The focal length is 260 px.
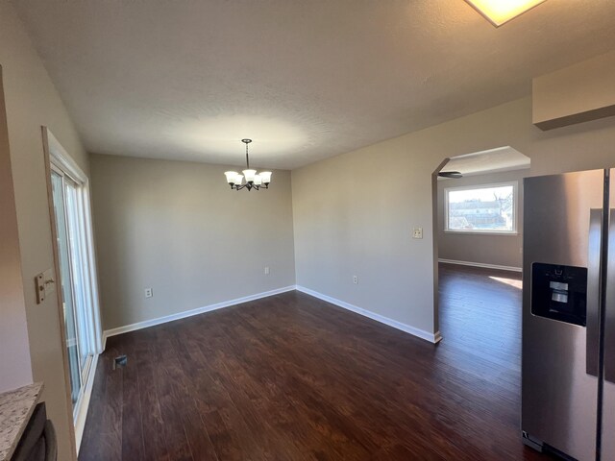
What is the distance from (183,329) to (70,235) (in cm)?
180

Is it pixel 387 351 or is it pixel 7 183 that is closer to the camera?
pixel 7 183

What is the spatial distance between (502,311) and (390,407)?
9.26 feet

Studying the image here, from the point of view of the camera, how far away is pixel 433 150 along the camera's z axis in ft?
9.45

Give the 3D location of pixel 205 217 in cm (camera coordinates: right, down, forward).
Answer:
(-165, -21, 422)

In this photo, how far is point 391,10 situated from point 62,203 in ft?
9.04

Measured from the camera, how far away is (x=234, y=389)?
2.36 metres

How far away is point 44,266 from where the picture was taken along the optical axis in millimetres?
1287

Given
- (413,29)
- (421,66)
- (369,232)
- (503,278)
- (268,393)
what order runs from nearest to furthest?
(413,29), (421,66), (268,393), (369,232), (503,278)

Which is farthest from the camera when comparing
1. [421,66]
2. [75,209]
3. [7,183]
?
[75,209]

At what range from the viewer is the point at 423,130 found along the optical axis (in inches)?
116

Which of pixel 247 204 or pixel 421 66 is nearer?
pixel 421 66

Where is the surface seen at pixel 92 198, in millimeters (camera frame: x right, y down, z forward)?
(-2737, -410, 3346)

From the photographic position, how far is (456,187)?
23.3ft

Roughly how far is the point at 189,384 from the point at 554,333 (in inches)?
112

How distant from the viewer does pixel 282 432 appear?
6.13 ft

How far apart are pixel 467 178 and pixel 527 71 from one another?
19.1 ft

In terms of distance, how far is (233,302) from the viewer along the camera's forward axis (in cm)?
455

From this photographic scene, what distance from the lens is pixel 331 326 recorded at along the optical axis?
141 inches

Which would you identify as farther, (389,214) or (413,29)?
(389,214)

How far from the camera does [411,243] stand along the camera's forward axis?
10.4 feet

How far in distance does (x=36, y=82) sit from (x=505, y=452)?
136 inches

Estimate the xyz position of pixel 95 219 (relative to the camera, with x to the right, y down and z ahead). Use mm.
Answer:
(-2741, -143, 3396)
